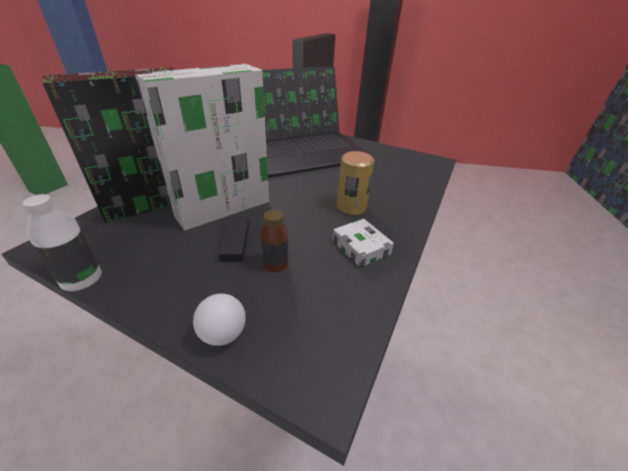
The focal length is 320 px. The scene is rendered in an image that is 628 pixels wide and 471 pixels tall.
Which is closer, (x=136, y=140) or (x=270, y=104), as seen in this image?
(x=136, y=140)

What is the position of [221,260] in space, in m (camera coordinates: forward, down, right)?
(0.556, 0.044, -0.162)

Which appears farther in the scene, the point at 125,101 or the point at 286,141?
the point at 286,141

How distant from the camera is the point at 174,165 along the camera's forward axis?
54.6cm

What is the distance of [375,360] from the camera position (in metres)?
0.422

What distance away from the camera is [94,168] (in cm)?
57.2

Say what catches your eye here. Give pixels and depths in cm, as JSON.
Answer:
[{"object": "can", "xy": [354, 183], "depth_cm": 63.9}, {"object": "box", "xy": [362, 242], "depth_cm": 57.2}, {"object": "ball", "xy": [219, 319], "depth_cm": 39.3}]

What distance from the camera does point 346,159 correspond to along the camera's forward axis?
0.630m

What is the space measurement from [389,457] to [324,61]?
1.909m

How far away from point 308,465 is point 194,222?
0.951 m

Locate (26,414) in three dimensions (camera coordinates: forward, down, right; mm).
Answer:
(1168, 659, -1057)

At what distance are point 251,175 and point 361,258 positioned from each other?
0.288 metres

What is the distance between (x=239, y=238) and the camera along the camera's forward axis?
0.580 metres

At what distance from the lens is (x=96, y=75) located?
0.527 metres

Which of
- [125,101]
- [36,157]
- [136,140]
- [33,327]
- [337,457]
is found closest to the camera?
[337,457]

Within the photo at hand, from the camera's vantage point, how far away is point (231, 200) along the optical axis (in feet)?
2.151

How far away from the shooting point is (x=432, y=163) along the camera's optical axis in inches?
36.32

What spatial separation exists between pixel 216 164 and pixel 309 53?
4.355 ft
